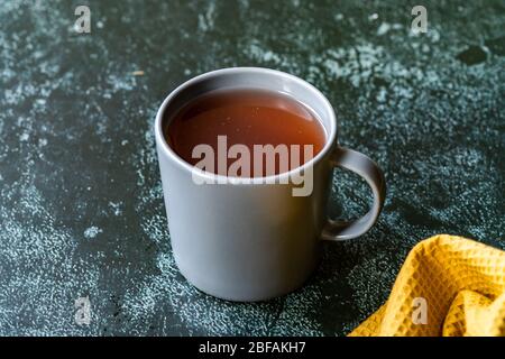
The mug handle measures 3 cm across.
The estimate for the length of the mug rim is 8 cm.
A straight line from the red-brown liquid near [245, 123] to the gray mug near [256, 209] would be 5 cm long.
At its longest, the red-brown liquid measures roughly 8 cm.
